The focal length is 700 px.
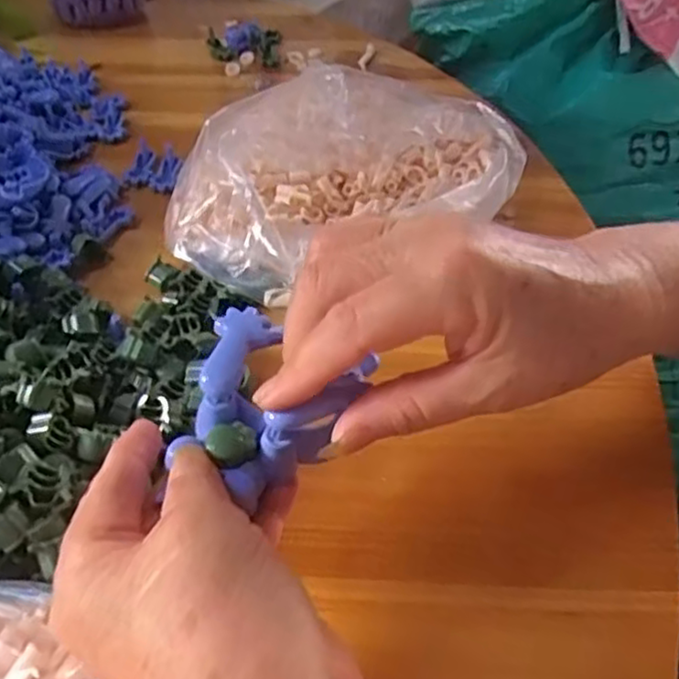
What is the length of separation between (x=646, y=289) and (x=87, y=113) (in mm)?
463

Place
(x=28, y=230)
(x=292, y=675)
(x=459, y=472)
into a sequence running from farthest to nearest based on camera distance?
(x=28, y=230) → (x=459, y=472) → (x=292, y=675)

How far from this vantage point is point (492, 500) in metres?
0.299

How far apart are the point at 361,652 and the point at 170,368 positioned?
15.9cm

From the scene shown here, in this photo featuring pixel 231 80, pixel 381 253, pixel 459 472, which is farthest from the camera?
pixel 231 80

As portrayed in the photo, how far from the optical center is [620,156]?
2.149 ft

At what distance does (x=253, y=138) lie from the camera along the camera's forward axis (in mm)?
419

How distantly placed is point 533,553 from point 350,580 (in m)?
0.075

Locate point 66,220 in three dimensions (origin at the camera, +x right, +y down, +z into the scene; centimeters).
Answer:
(-16.8, -7.3, 43.0)

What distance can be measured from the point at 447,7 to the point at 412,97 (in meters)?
0.303

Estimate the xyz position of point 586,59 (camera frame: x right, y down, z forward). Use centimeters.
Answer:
(23.4, -26.6, 66.2)

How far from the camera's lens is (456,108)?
45.0 cm

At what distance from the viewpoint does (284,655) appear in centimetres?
16.1

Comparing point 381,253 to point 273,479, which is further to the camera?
point 273,479

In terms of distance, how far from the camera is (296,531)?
0.286 m

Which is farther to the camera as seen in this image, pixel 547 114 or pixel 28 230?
pixel 547 114

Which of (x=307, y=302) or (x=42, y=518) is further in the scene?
(x=42, y=518)

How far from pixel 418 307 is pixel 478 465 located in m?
0.128

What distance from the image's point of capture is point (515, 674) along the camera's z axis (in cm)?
24.7

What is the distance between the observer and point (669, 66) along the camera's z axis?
0.644 meters

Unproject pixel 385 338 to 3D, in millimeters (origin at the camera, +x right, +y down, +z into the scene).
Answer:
(14, 0, 208)

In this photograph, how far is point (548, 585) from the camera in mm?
270

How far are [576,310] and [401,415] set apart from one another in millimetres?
64
